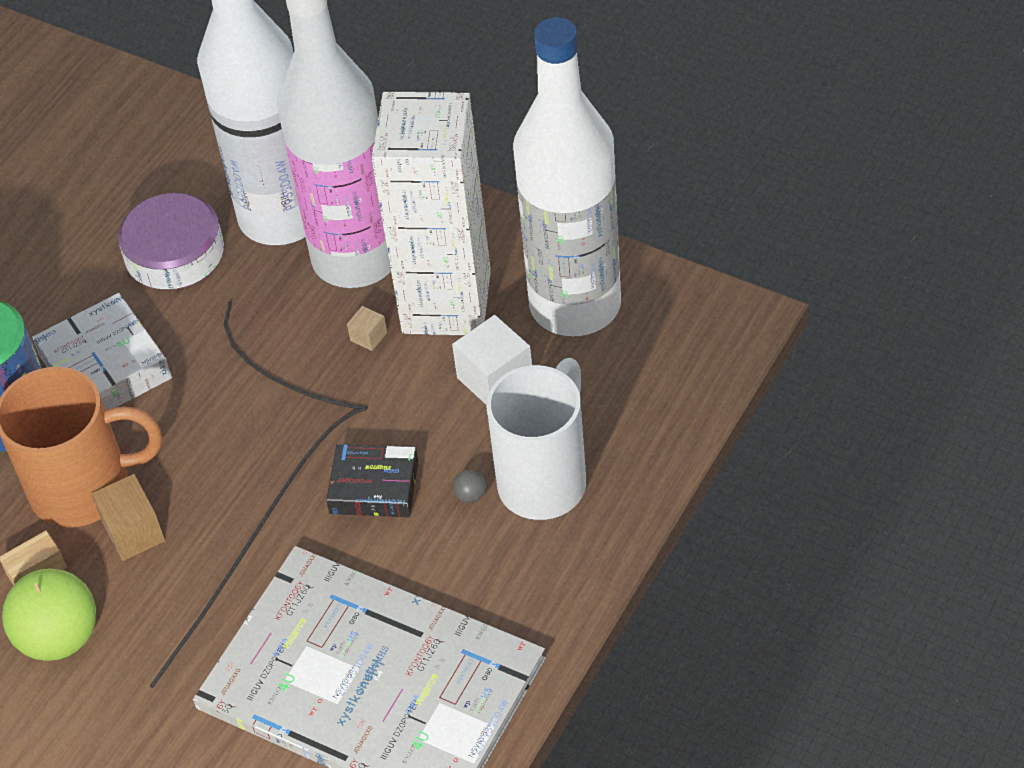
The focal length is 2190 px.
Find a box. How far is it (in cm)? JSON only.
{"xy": [372, 480], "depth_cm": 168.6}
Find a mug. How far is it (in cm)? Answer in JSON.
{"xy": [541, 462], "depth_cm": 161.8}
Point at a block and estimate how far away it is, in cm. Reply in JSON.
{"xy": [367, 328], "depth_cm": 177.6}
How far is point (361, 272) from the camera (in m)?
1.82
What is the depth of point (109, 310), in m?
1.80
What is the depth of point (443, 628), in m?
1.61
